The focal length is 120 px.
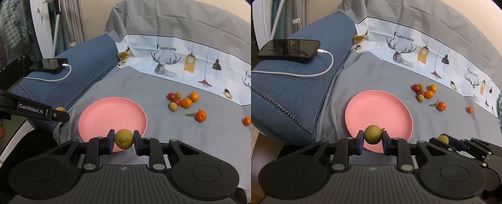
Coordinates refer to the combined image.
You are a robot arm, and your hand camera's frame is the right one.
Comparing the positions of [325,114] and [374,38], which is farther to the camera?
[374,38]

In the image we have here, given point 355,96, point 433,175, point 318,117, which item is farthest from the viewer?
point 355,96

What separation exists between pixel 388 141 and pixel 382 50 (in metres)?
0.581

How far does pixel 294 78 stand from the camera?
0.583 feet

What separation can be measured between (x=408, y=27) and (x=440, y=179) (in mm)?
699

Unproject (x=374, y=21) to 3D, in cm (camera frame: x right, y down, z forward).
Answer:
(0.2, -44.8, 51.5)

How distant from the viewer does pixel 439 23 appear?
47.6cm

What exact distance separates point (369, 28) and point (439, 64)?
1.570 ft

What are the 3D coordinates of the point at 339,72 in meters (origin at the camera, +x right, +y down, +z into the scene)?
(-0.119, -0.112, 0.384)

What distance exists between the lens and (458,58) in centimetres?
59.2

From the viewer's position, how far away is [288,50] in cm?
18.2

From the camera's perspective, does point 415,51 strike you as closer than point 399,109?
No

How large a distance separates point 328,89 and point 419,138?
32.0 centimetres

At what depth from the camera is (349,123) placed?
298 millimetres

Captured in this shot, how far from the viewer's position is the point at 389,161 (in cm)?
28.0

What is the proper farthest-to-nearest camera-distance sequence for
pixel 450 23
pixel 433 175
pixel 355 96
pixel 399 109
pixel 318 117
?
pixel 450 23 > pixel 399 109 > pixel 355 96 > pixel 318 117 > pixel 433 175

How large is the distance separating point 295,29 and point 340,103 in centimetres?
65.8

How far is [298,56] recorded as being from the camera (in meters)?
0.185

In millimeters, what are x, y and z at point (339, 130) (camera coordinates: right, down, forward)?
(-83, 62, 270)

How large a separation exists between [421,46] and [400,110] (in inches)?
18.51

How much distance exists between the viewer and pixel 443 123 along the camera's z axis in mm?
400

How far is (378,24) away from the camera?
527 mm
